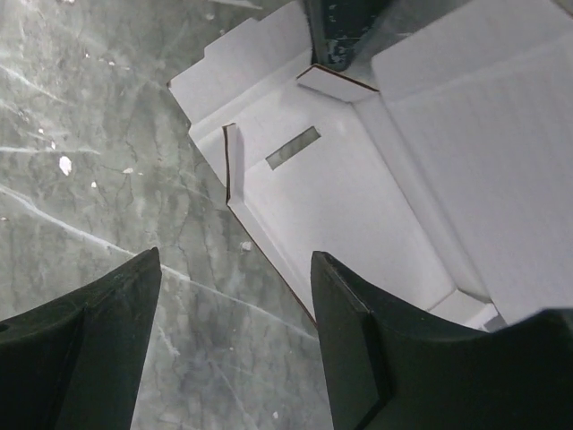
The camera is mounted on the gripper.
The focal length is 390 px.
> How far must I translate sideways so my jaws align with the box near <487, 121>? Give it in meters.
Close to 0.090 meters to the right.
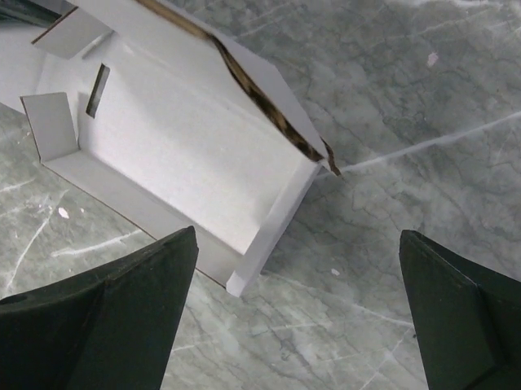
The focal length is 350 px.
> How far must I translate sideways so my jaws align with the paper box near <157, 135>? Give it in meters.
Close to 0.076 meters to the left.
